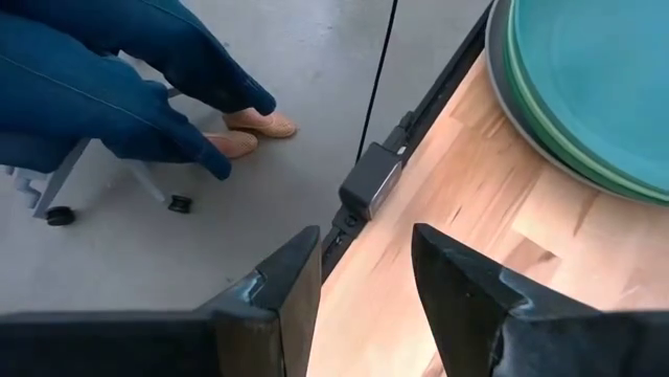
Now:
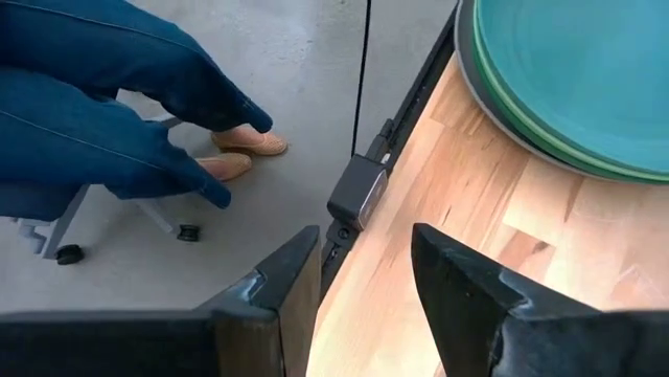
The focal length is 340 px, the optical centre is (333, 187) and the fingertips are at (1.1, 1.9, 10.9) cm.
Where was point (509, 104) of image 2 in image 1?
[534, 109]
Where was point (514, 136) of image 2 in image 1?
[534, 143]
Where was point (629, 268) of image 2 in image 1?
[633, 288]
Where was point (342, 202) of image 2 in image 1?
[354, 189]
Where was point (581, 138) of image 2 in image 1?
[603, 152]
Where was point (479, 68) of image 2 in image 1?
[508, 70]
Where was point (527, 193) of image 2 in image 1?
[539, 202]
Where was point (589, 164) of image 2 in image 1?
[607, 179]
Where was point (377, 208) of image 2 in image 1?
[388, 200]
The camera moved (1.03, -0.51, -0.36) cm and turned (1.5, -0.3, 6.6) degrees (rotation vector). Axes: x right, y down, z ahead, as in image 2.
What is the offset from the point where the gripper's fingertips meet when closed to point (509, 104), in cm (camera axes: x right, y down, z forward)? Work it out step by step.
Same point in image 1: (534, 109)
Lens distortion: small
With the camera's turn undone = (534, 109) rotated by (-1.5, 0.3, -6.6) degrees = (525, 96)
Parallax in x = 525 - 509 = 16 px
Pixels from centre = 525 - 333 = 192 px
Depth = (focal length × move right - pixels from centre × move ahead) / parallax = (340 × 1.03 - 192 × (-0.36)) / 16 = (350.2 - (-69.12)) / 16 = 419.32 / 16 = 26.2 cm
Right of the camera ≈ 13.7 cm
Down from the camera ≈ -6.5 cm
Offset = (right, down, depth) - fingertips = (13.7, -6.5, 26.2) - (1.1, 1.9, 10.9) = (12.6, -8.4, 15.3) cm
Between the fingers? no
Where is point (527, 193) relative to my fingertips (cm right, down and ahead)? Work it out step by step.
Same point in image 1: (539, 202)
Lens distortion: small
With the camera's turn undone = (539, 202) rotated by (-1.5, 0.3, -6.6) degrees = (542, 187)
Parallax in x = 542 - 527 = 15 px
Pixels from centre = 542 - 333 = 209 px
Depth = (focal length × move right - pixels from centre × move ahead) / parallax = (340 × 1.03 - 209 × (-0.36)) / 15 = (350.2 - (-75.24)) / 15 = 425.44 / 15 = 28.4 cm
Right of the camera ≈ 16.4 cm
Down from the camera ≈ 0.5 cm
Offset = (right, down, depth) - fingertips = (16.4, 0.5, 28.4) - (1.1, 1.9, 10.9) = (15.3, -1.4, 17.5) cm
Between the fingers? no
